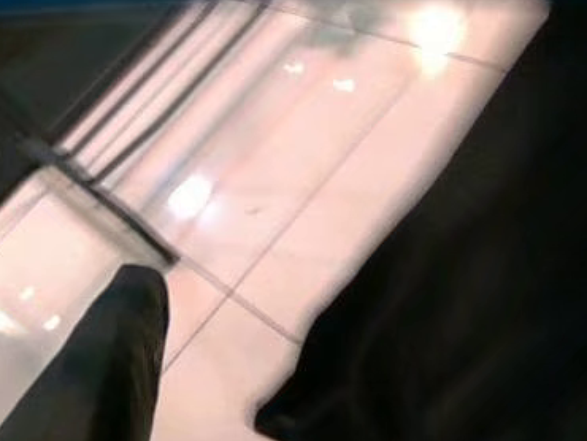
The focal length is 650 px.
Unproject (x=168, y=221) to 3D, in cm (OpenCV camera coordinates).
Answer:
(-22.2, 0.0, 112.0)

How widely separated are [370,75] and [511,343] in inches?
41.99

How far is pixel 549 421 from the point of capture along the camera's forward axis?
86 mm

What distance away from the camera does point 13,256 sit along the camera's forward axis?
1229mm

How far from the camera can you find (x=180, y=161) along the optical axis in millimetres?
1200

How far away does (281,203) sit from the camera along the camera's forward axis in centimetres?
104.0

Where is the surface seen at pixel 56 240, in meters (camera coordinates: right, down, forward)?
(-0.458, 0.037, 1.209)

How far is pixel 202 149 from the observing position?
119.0cm

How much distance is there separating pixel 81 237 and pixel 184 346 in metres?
0.365

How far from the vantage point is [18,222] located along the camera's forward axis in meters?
1.277

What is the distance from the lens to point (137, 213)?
45.89 inches

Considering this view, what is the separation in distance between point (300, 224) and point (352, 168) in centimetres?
12.1

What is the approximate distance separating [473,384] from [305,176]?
96.3cm

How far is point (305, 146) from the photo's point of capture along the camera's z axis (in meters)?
1.088

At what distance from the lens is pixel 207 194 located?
112.0 cm

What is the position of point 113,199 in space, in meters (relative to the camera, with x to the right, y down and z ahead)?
(-0.345, -0.042, 1.204)
